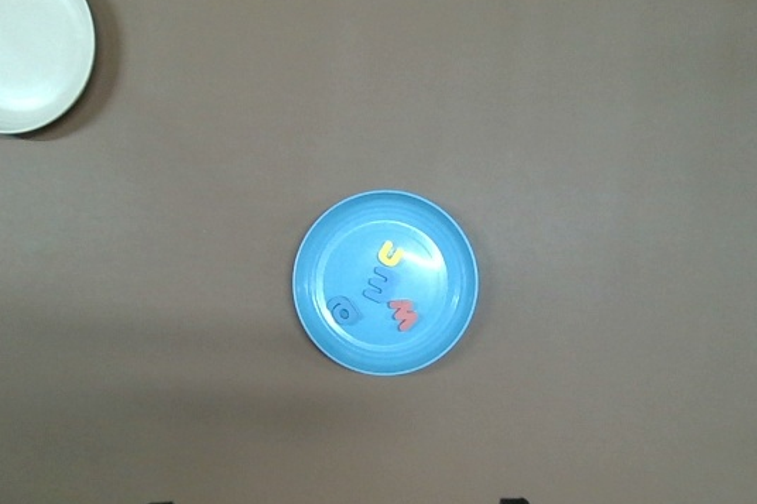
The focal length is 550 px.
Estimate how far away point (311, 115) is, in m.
0.596
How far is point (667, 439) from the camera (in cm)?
60.6
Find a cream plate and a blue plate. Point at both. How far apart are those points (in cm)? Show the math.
Cream plate: pixel (6, 45), depth ≈ 59.2 cm
Blue plate: pixel (345, 250), depth ≈ 59.9 cm
Offset in the image plane ≈ 43.3 cm
Depth offset = 59.9 - 59.2 = 0.7 cm
Straight-line distance = √(offset in the image plane² + depth offset²) = √(43.3² + 0.7²) = 43.3 cm
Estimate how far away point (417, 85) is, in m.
0.590
